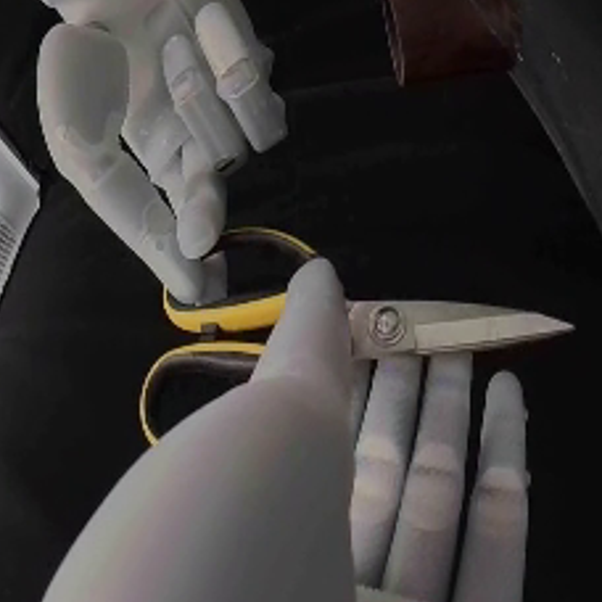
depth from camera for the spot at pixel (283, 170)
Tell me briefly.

78.8 centimetres or so.

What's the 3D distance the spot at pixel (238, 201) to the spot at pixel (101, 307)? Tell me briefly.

Around 40.4 centimetres.

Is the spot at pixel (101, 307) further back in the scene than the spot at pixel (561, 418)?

yes

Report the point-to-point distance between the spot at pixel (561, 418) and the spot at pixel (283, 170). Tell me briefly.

Around 63.8 centimetres, point to point.

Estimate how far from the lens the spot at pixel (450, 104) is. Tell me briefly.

About 72.6 centimetres from the camera.

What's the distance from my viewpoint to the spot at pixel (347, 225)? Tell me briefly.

It's roughly 65.3 centimetres from the lens.

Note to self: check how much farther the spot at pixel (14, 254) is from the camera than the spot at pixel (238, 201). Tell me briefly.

Around 43.0 centimetres, I think.

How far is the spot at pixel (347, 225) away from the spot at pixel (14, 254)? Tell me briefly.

The distance is about 139.8 centimetres.

